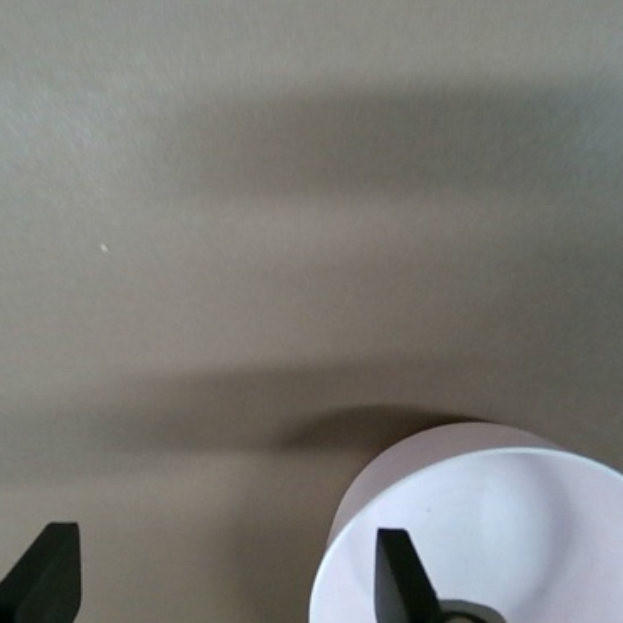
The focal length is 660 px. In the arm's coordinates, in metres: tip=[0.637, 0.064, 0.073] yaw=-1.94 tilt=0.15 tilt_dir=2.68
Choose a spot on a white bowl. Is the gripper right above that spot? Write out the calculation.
White bowl: at (526, 529)
Going straight down, the gripper lands at: (241, 458)
Offset right in the picture ≈ 0.101 m
Offset up in the picture ≈ -0.024 m
Picture right, in the arm's axes = (cos(yaw), sin(yaw)) = (cos(-1.94), sin(-1.94)) = (-0.361, -0.933)
Picture up, in the arm's axes = (-sin(yaw), cos(yaw)) = (0.933, -0.361)
Move = offset right × picture right + offset up × picture up = 0.101 × (-0.361, -0.933) + (-0.024) × (0.933, -0.361) = (-0.059, -0.086) m
New position = tip + move = (0.637, 0.064) + (-0.059, -0.086) = (0.578, -0.022) m
Distance to move = √((-0.059)² + (-0.086)²) = 0.104 m
Lined up (within 0.02 m)? 0.104 ≥ 0.02, so no
